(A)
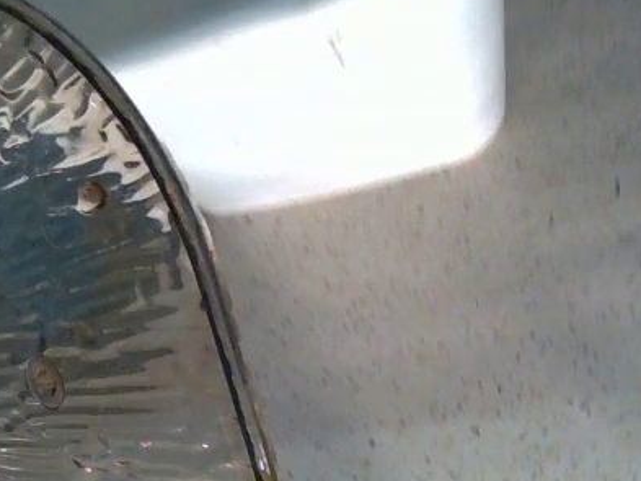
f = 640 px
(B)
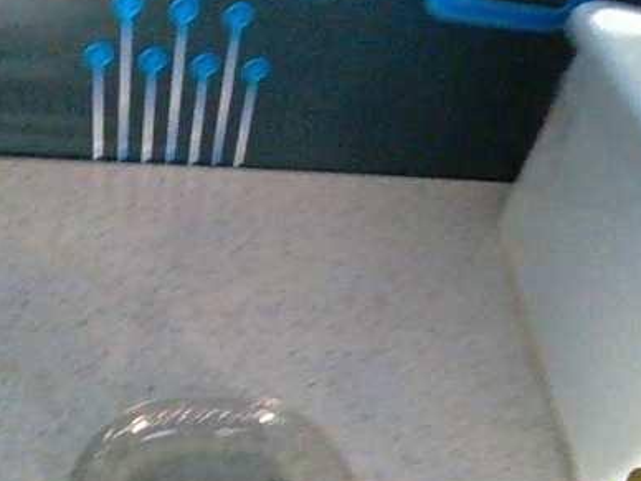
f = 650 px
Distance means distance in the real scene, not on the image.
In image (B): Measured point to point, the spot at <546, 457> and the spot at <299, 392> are 15.4cm apart.
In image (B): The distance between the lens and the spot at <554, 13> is 49.4cm.
